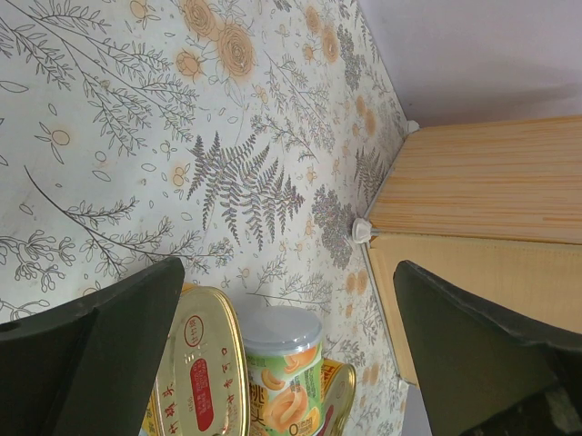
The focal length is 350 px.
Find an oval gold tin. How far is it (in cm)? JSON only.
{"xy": [198, 399], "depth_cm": 22.2}
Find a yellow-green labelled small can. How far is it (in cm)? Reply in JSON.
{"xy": [282, 335], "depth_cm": 26.7}
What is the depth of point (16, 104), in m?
0.169
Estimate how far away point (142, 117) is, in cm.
22.4
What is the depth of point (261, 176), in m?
0.324
